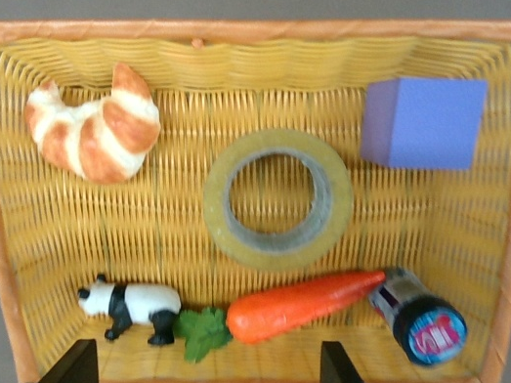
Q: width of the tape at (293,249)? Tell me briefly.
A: Roughly 11.2 centimetres.
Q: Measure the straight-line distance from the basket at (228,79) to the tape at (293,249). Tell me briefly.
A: Straight line: 14.5 centimetres.
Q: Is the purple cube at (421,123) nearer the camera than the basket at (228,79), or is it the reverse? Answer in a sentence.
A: The closer one is the purple cube.
